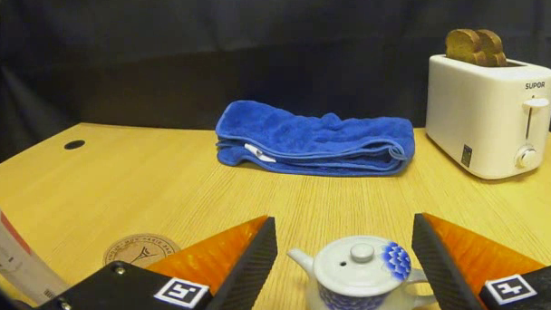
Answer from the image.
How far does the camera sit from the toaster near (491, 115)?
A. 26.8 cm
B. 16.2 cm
A.
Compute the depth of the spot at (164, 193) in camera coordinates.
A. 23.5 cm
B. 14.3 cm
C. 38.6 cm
C.
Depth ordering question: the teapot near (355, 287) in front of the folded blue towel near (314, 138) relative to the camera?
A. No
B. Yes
B.
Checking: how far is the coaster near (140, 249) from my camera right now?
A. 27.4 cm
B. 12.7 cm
A.
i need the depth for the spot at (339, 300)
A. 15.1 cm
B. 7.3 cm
A.
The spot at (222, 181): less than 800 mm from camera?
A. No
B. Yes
B.
